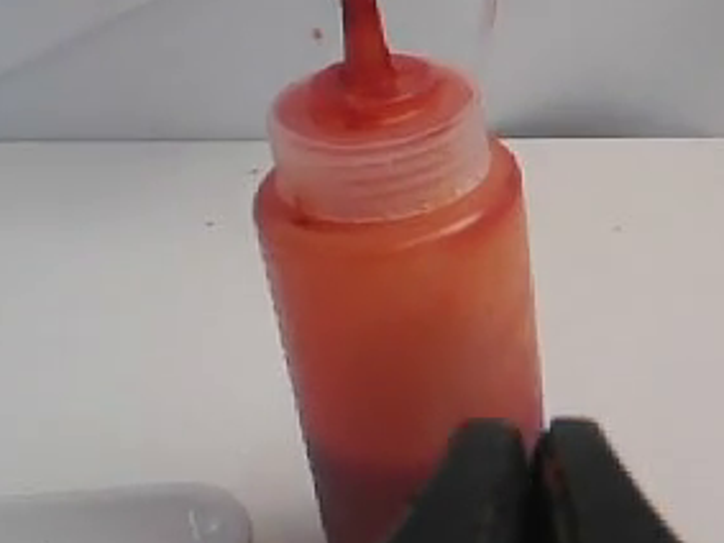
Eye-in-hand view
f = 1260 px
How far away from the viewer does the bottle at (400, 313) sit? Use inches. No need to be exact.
around 13 in

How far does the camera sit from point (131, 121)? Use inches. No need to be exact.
around 31 in

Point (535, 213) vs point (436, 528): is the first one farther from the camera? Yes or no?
yes

